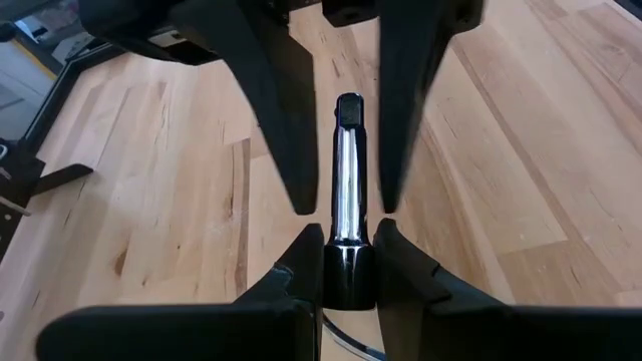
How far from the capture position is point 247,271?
25.8 cm

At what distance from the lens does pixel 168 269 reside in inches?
11.21

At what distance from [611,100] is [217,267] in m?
0.331

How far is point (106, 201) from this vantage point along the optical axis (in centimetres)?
36.5

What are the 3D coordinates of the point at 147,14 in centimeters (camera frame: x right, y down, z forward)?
(-6.2, -6.0, 11.4)

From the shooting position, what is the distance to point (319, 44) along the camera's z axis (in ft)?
1.309

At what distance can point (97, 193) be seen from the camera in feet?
1.245

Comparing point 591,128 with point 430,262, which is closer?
point 430,262

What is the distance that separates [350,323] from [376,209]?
86 millimetres

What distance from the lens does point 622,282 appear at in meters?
0.179

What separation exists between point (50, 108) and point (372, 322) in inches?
24.24

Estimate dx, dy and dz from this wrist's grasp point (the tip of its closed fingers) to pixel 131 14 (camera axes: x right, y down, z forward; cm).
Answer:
(-7.7, -7.8, 0.2)

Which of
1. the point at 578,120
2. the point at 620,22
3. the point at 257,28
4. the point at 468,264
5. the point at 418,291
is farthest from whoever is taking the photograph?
the point at 620,22

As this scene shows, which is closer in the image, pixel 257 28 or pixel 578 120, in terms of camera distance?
pixel 257 28

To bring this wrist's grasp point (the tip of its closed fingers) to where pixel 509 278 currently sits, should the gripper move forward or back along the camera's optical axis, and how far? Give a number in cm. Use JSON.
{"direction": "forward", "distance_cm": 8.8}

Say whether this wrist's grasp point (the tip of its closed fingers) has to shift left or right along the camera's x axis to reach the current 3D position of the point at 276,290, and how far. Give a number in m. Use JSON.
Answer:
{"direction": "left", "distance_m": 0.019}

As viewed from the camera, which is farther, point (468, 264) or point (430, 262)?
point (468, 264)

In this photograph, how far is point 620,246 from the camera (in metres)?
0.188

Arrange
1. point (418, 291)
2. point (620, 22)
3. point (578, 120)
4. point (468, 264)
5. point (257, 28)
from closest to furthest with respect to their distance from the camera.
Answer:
point (418, 291), point (257, 28), point (468, 264), point (578, 120), point (620, 22)

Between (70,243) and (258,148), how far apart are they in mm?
228

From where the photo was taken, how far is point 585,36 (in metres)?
0.278

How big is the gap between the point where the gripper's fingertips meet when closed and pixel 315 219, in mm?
157

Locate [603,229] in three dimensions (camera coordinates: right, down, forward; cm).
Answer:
(17.0, 2.8, 19.6)

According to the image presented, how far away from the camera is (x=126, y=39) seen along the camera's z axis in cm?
12.9

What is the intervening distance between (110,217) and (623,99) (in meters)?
0.473

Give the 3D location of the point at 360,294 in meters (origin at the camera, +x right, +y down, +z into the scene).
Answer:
(0.010, 0.031, 0.090)
